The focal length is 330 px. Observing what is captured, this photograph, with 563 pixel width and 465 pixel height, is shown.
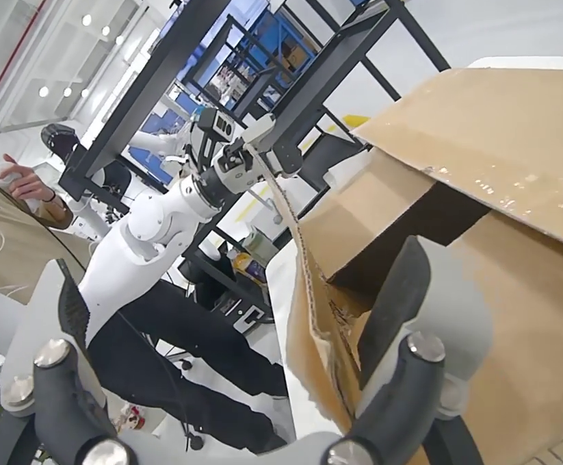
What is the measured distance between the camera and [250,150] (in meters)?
0.44

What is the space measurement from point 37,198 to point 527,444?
0.97 metres

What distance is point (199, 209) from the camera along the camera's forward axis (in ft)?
1.62

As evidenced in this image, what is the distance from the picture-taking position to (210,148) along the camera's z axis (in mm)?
517

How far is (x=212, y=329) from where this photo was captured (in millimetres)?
984

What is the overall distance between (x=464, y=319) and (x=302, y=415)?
0.41 meters

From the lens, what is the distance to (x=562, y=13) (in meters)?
1.41

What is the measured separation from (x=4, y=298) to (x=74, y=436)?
56.0 cm

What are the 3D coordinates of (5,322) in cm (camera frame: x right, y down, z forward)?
(-41.1, 13.8, 44.6)

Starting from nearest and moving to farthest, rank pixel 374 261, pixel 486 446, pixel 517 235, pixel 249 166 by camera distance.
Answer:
1. pixel 486 446
2. pixel 517 235
3. pixel 374 261
4. pixel 249 166

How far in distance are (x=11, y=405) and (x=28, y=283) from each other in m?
0.80

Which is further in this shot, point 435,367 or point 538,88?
point 538,88

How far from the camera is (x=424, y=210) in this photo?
289 mm

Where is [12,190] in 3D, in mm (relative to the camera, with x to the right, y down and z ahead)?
(-660, -98, 731)

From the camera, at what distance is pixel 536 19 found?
1.52m

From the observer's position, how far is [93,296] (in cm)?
49.2

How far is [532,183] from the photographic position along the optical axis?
0.587 feet

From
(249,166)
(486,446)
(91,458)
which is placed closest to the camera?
(91,458)

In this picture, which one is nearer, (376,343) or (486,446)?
(376,343)

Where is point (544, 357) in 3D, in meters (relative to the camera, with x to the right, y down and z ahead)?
(0.111, 0.053, 0.149)

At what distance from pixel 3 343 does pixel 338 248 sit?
50.6cm
